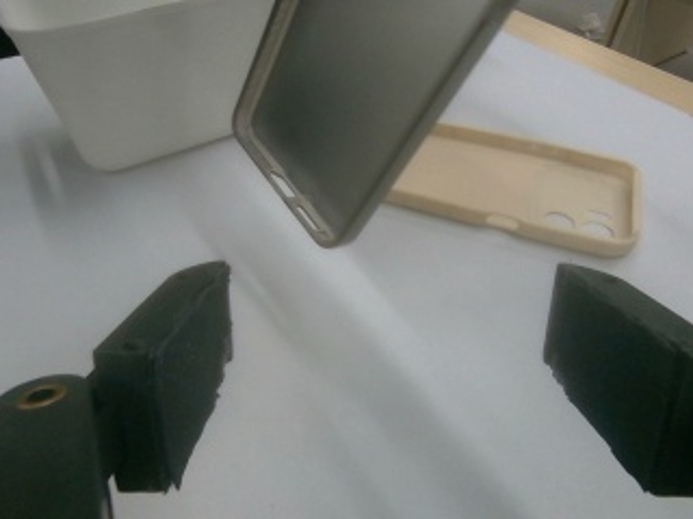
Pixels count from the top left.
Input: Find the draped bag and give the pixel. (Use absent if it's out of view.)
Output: absent
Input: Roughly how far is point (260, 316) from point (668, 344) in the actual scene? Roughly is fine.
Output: About 7 inches.
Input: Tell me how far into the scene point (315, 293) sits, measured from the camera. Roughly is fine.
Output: About 9 inches.
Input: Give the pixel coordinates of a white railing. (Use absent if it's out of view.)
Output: absent
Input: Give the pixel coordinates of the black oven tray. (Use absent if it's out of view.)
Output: absent
